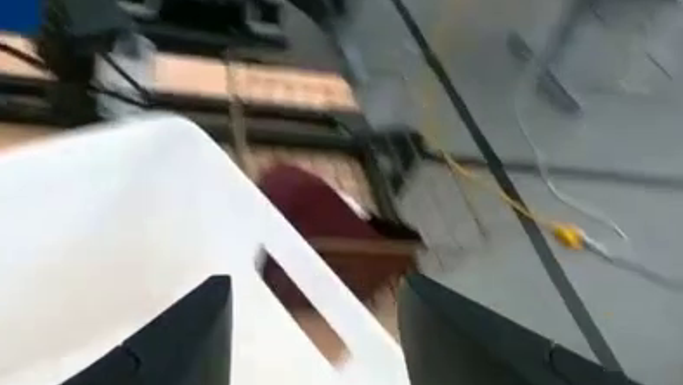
What is the range offset of the point at (389, 52) behind the point at (75, 45), in meters?
=> 2.47 m
Depth to the point at (555, 156), please. Give it in meters.
=> 2.74 m
Could you tell me how far apart the point at (446, 184) and the point at (649, 266) really are, in meters?
=> 0.83 m
